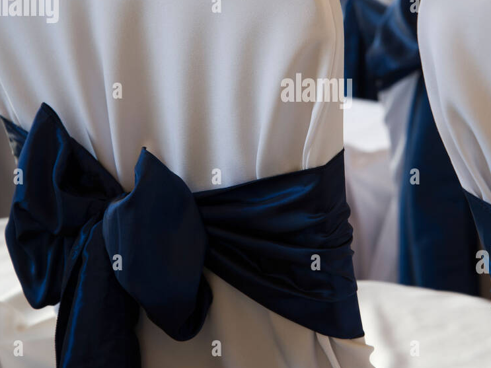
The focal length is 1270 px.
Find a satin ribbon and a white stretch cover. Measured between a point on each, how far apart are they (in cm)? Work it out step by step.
Satin ribbon: at (170, 249), depth ≈ 122.5 cm
White stretch cover: at (162, 54), depth ≈ 124.6 cm
Difference across the image ≈ 18.9 cm
Depth difference = 124.6 − 122.5 = 2.1 cm
Total distance = √(difference across the image² + depth difference²) = √(18.9² + 2.1²) = 19.0 cm
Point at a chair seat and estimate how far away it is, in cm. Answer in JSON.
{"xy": [434, 331], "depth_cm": 157.9}
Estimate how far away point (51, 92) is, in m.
1.322
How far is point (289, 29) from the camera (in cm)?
117.1
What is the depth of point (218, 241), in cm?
126.4
